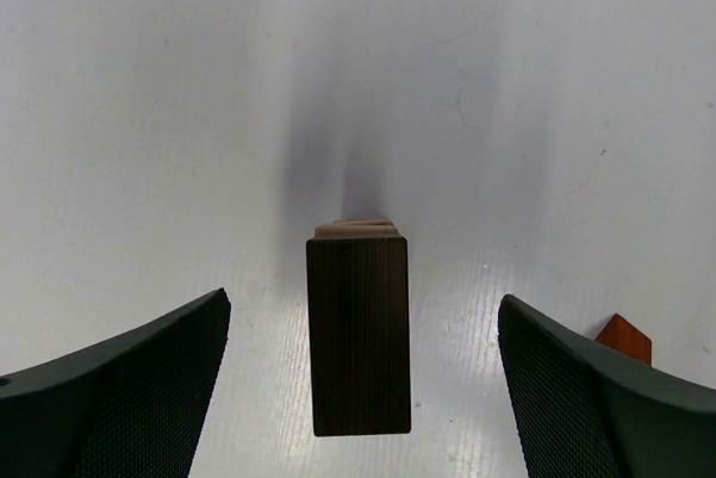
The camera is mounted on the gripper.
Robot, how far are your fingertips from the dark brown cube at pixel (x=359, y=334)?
14 millimetres.
